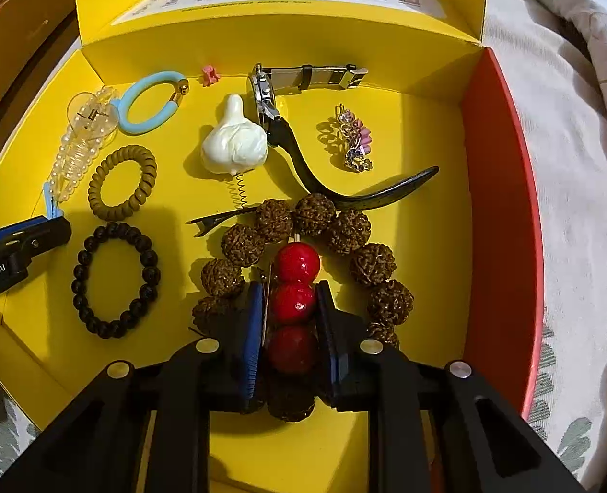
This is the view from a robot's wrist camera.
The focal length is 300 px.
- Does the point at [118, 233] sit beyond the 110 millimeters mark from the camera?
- Yes.
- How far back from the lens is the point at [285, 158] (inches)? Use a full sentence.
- The distance between the lens and the point at [285, 158] is 6.2 inches.
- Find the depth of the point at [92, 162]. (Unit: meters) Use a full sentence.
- Relative to the camera, the point at [92, 162] sits at a depth of 0.174 meters.
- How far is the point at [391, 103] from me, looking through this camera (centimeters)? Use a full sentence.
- From the viewpoint of this photo, the point at [391, 103] is 16.9 centimeters away.
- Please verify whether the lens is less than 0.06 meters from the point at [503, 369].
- No.
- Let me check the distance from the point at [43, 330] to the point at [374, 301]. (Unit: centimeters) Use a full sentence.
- Measured in 3D, the distance from the point at [43, 330] to the point at [374, 301] is 20.4 centimeters.
